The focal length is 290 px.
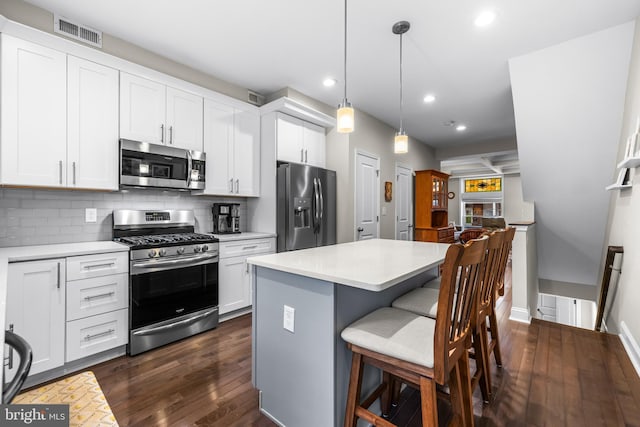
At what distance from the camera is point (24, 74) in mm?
2152

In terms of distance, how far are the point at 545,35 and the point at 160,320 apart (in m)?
4.27

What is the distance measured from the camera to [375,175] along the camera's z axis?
4.96 meters

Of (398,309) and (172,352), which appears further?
(172,352)

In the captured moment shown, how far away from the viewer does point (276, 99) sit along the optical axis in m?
3.85

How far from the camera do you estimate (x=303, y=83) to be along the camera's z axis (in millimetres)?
3621

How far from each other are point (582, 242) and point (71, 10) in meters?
6.29

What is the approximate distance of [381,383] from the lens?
1741mm

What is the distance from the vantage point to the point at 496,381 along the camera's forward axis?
2062 millimetres

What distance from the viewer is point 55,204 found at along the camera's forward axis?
8.25 ft

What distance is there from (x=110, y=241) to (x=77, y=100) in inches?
49.1

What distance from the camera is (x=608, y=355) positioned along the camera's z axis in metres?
2.41

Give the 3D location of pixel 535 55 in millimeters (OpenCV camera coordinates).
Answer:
(2124, -1557, 2881)

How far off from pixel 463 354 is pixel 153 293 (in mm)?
2423

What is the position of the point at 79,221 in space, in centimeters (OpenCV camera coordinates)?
(-217, 7, 263)

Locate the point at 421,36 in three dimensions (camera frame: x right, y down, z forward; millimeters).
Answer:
(918, -1600, 2643)

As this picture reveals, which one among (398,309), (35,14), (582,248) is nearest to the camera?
(398,309)

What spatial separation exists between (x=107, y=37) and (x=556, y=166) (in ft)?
16.5

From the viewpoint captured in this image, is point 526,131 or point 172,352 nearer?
point 172,352

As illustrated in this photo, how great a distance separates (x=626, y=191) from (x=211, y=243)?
4.04m

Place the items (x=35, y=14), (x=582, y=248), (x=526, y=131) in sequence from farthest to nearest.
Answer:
(x=582, y=248), (x=526, y=131), (x=35, y=14)

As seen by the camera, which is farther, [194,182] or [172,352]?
[194,182]

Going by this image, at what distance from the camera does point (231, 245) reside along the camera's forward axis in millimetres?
3180
